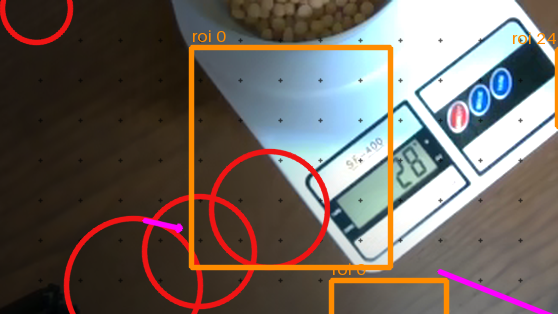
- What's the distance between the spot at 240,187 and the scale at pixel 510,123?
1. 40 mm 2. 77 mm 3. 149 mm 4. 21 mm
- 3.
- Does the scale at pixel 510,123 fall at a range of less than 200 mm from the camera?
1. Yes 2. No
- 2.
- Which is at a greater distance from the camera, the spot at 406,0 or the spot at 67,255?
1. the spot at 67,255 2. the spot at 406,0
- 1.
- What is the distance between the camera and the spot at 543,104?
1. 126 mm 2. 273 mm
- 2.
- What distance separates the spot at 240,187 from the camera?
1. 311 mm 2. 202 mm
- 1.
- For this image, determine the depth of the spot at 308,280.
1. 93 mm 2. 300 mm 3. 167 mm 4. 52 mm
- 2.
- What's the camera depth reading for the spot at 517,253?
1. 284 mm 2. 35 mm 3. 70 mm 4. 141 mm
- 1.
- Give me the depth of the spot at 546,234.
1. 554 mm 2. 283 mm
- 2.
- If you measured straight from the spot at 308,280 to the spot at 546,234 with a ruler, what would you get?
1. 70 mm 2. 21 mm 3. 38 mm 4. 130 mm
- 4.
